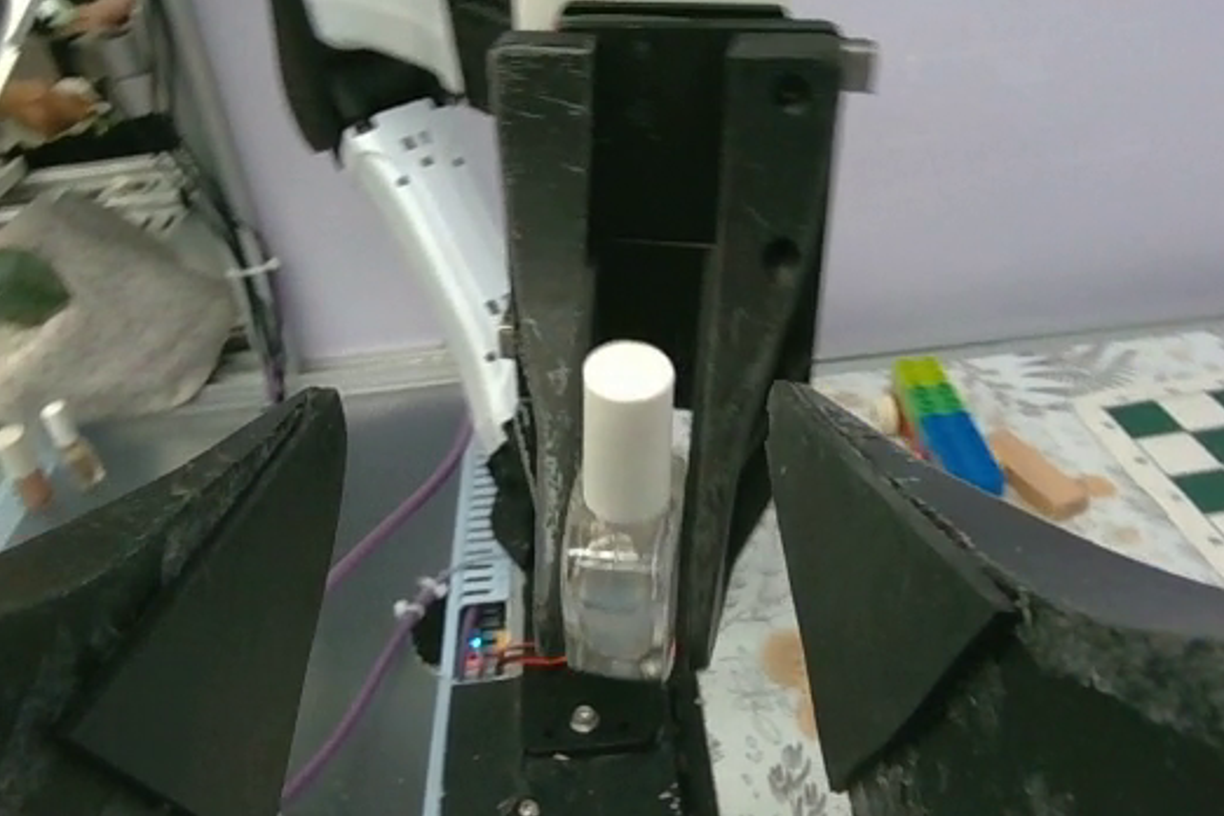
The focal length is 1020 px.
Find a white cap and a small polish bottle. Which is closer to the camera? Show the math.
White cap: pixel (627, 366), depth ≈ 17.3 cm
Small polish bottle: pixel (76, 449), depth ≈ 75.8 cm
Depths: 17.3 < 75.8
Closer: white cap
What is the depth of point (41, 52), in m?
0.736
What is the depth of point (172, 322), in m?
0.843
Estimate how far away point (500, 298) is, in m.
0.538
